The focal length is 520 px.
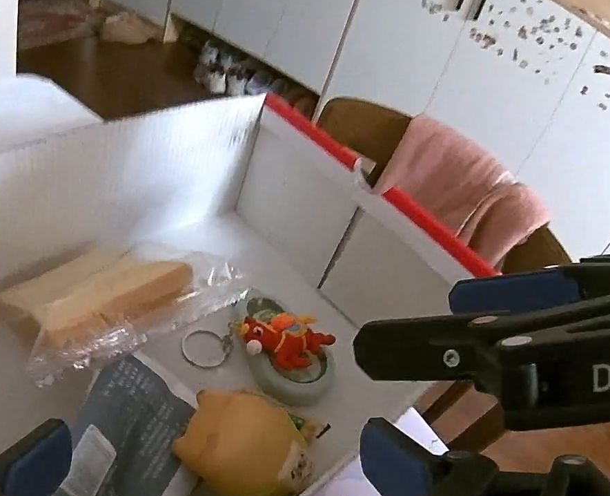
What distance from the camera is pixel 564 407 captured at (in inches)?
3.63

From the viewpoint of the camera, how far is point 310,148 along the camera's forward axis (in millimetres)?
334

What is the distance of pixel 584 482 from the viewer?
3.07 inches

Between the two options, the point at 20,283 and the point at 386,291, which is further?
the point at 386,291

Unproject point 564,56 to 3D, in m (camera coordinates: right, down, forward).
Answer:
(0.834, -0.607, 1.404)

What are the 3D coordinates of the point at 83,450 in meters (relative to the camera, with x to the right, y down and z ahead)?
(-0.086, 0.080, 0.180)

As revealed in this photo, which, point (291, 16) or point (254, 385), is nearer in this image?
point (254, 385)

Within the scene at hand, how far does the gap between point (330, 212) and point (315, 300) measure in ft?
0.212

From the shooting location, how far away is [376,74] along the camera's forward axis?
1837mm

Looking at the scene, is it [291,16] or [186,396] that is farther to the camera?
[291,16]

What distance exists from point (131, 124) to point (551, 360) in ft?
0.818

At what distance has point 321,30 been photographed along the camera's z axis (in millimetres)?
1895

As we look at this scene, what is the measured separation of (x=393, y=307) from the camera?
327mm

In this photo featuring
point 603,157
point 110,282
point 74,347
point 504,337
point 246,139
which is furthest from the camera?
point 603,157

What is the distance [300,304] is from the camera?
357mm

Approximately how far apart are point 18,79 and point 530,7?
1.511 meters

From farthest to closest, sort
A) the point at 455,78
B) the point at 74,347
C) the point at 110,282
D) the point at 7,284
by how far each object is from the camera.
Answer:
the point at 455,78
the point at 7,284
the point at 110,282
the point at 74,347

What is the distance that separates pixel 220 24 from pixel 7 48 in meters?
1.275

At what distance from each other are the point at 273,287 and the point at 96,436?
190 mm

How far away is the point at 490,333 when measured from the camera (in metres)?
0.122

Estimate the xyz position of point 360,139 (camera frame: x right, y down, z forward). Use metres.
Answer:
(0.070, -0.132, 0.624)

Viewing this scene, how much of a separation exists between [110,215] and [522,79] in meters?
1.567

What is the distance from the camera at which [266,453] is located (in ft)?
0.672
